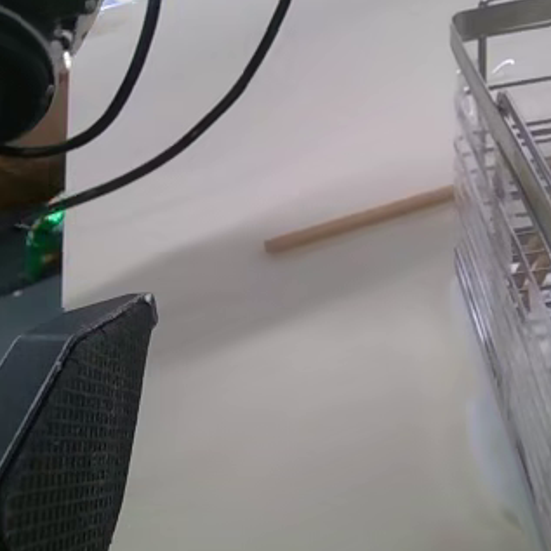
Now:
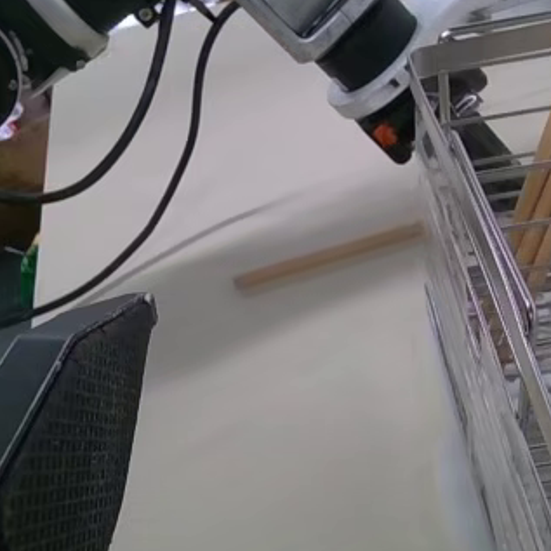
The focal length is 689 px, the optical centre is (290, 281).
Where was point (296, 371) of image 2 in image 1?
[327, 334]
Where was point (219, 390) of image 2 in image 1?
[252, 352]
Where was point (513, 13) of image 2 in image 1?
out of view
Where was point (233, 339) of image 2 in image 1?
[263, 304]
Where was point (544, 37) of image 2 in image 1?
out of view
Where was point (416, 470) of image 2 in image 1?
[448, 427]
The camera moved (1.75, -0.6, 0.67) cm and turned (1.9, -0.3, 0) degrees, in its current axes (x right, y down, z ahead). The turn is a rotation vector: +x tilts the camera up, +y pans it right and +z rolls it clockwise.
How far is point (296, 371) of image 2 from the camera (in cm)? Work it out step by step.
In image 1: (327, 334)
Lens distortion: small
Without the rotation = (327, 334) rotated by (-1.9, 0.3, 0) degrees = (331, 357)
Shift in x = 331 - 296 = 35 px
Pixels from centre = 331 - 290 = 41 px
Depth = (focal length * move right - pixels from centre * move ahead) / shift = (689 * 1.75 - 41 * 0.67) / 35 = (1205.75 - 27.47) / 35 = 1178.28 / 35 = 33.7 cm
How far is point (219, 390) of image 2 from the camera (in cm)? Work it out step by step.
In image 1: (252, 352)
Lens distortion: small
Without the rotation = (252, 352) rotated by (-1.9, 0.3, 0) degrees = (255, 375)
Shift in x = 255 - 219 = 36 px
Pixels from centre = 255 - 290 = -35 px
Depth = (focal length * move right - pixels from centre * move ahead) / shift = (689 * 1.75 - (-35) * 0.67) / 36 = (1205.75 - (-23.45)) / 36 = 1229.2 / 36 = 34.1 cm
